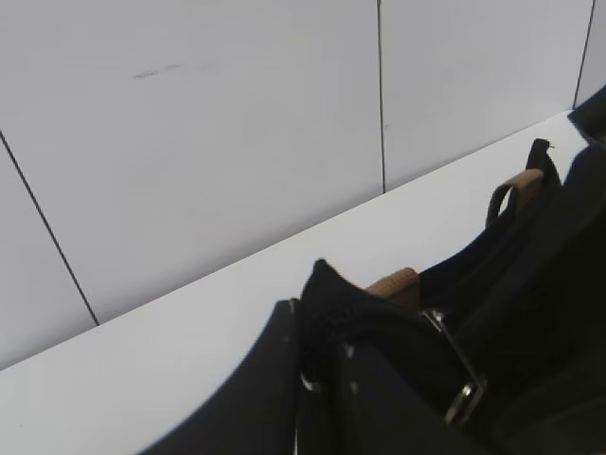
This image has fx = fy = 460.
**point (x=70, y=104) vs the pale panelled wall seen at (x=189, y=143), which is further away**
The pale panelled wall seen at (x=189, y=143) is the more distant one.

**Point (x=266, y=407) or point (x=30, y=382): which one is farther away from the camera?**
Point (x=30, y=382), I'd say.

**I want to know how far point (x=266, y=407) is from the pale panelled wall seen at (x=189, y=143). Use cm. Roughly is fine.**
Around 43 centimeters.

